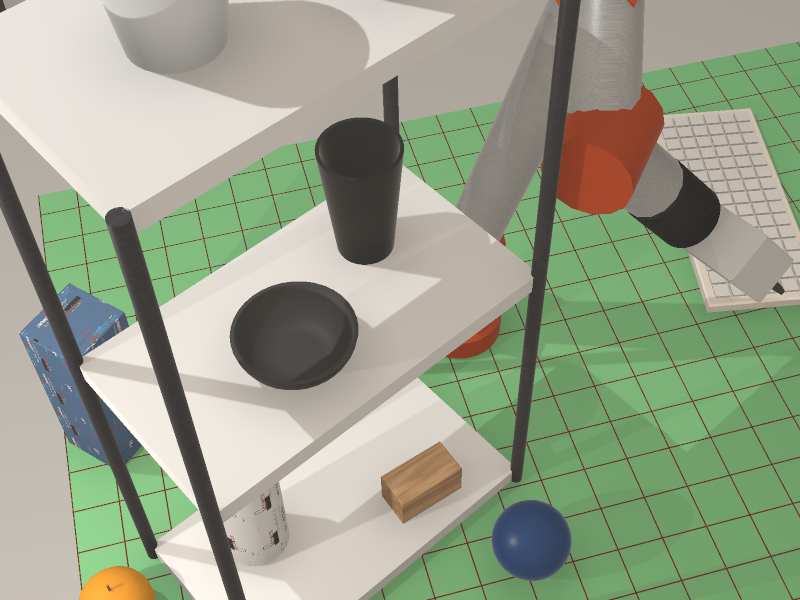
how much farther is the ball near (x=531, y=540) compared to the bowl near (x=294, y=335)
17.1 cm

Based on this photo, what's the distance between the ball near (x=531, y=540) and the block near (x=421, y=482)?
11.9 cm

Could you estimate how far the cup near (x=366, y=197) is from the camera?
85.9 cm

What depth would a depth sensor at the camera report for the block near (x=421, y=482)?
110.9 cm

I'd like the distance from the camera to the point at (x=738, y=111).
146.9 cm

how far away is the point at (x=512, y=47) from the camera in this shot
256.7 cm

